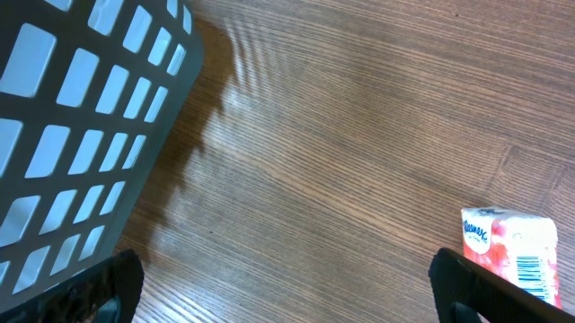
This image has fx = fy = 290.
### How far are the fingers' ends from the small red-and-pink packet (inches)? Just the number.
5.6

